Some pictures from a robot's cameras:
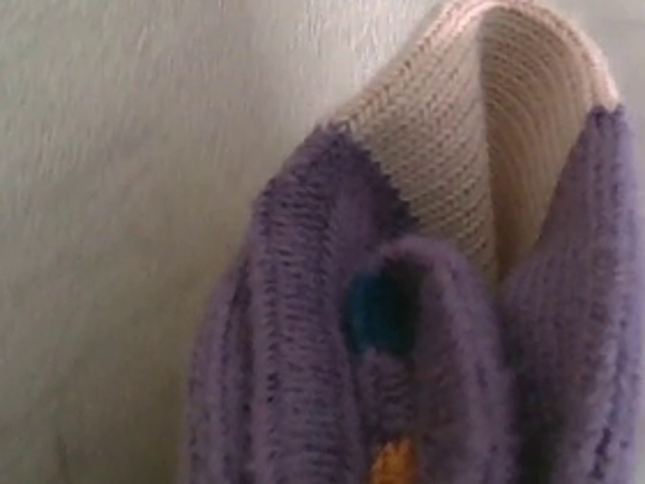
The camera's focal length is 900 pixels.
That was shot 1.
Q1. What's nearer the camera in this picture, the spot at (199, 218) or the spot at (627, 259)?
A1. The spot at (627, 259).

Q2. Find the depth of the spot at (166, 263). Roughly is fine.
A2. 4 inches.

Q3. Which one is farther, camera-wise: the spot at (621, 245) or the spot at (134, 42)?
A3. The spot at (134, 42).

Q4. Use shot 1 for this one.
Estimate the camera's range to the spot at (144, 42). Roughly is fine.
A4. 4 inches.

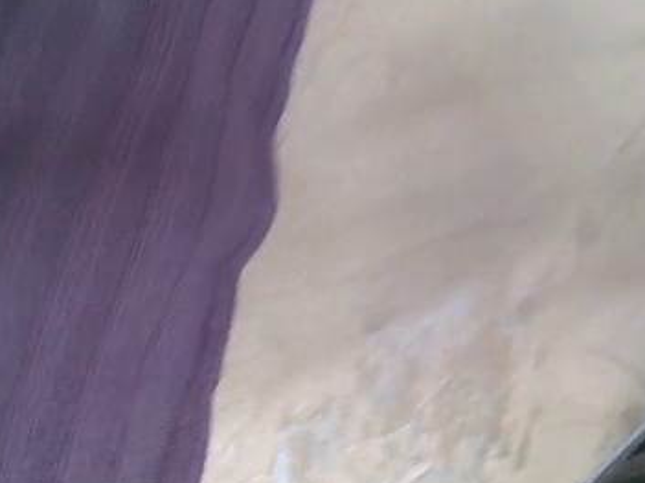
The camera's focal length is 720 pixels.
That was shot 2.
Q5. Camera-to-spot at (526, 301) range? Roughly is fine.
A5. 11 inches.

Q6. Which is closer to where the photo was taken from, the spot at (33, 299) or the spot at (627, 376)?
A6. The spot at (33, 299).

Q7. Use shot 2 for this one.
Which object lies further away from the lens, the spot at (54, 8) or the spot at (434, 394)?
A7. The spot at (434, 394).

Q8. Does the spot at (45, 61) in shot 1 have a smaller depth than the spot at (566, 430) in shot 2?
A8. Yes.

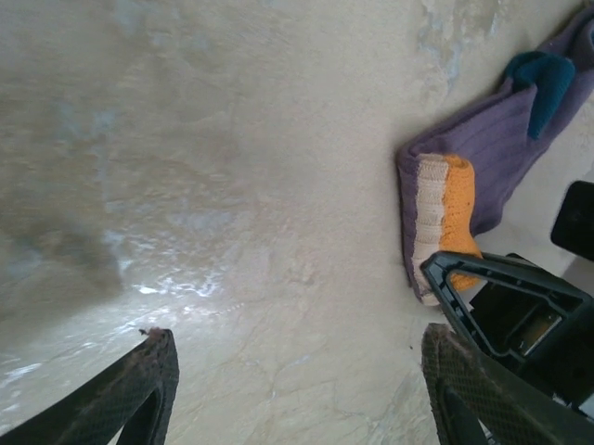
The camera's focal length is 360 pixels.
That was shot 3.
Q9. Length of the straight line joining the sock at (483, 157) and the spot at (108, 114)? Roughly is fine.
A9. 8 inches.

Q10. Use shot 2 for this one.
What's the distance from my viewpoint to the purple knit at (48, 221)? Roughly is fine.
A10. 6 inches.

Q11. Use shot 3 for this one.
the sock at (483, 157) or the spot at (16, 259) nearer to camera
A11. The spot at (16, 259).

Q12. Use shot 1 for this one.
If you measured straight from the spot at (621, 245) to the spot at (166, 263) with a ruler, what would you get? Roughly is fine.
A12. 2 inches.

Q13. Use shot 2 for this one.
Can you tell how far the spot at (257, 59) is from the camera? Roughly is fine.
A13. 7 inches.

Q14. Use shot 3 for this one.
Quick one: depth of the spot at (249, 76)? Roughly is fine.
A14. 5 inches.

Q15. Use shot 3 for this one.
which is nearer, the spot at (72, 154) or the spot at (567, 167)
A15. The spot at (72, 154).

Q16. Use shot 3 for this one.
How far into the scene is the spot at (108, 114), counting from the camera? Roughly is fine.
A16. 4 inches.

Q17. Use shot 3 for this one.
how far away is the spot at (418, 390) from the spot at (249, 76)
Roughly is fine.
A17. 10 inches.

